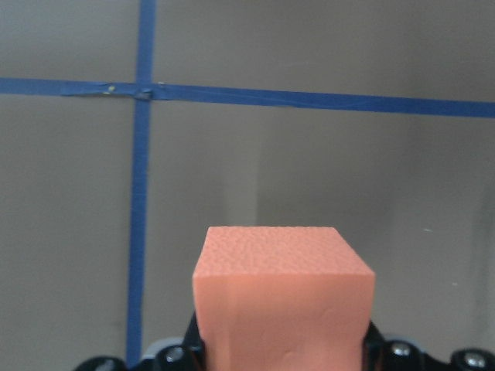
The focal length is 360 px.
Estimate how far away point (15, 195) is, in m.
0.226
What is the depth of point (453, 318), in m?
0.232
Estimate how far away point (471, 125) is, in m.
0.229
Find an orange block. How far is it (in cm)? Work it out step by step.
Location: (284, 293)
Edges: (194, 298), (372, 298)
Apparent size = 372 - 194 = 178 px
Physical size ≈ 5.8 cm
Depth = focal length * physical size / apparent size = 360 * 5.8 / 178 = 11.7 cm
